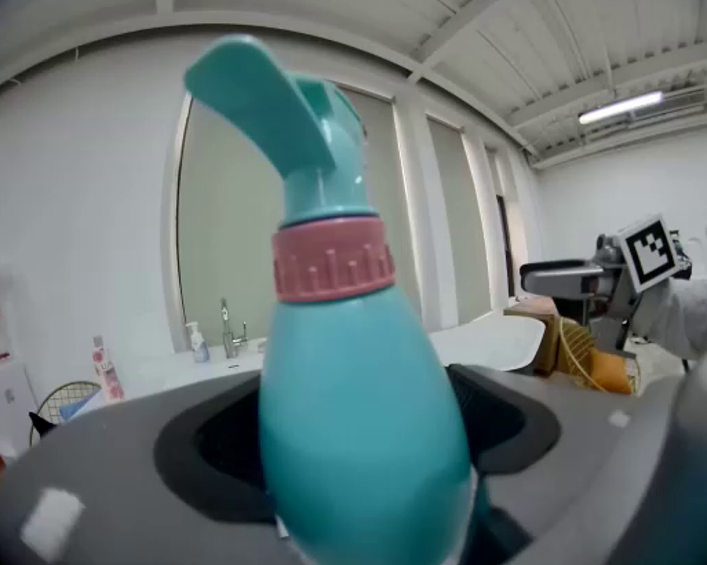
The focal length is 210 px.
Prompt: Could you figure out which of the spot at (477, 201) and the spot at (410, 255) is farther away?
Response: The spot at (477, 201)

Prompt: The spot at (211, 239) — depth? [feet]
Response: About 3.1 ft

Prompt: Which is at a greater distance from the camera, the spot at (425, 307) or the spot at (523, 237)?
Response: The spot at (523, 237)

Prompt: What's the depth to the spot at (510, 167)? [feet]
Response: About 7.0 ft

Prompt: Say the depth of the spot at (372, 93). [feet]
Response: About 4.4 ft

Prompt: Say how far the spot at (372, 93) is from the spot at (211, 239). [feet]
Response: About 5.5 ft

